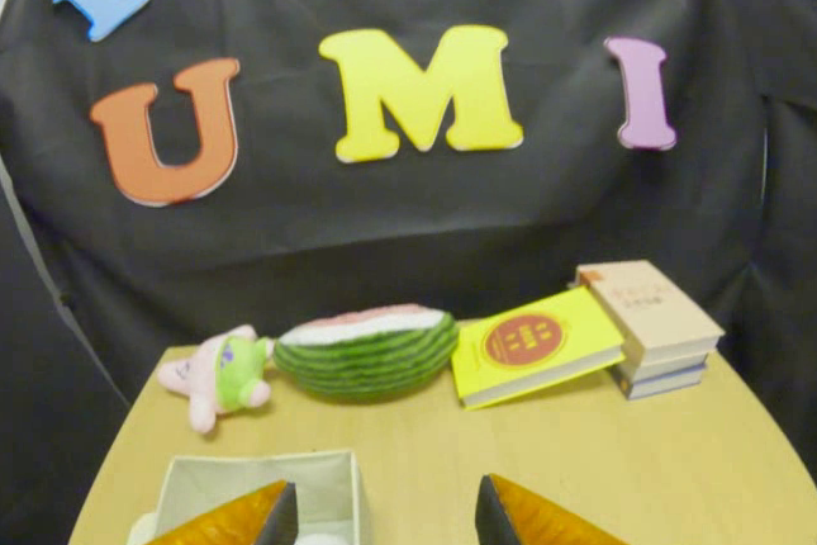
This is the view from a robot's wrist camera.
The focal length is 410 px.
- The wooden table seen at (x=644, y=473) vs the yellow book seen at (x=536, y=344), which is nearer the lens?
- the wooden table
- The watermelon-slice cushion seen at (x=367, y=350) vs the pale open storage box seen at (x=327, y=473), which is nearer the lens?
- the pale open storage box
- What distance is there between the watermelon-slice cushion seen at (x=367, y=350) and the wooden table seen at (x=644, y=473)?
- approx. 45.8 cm
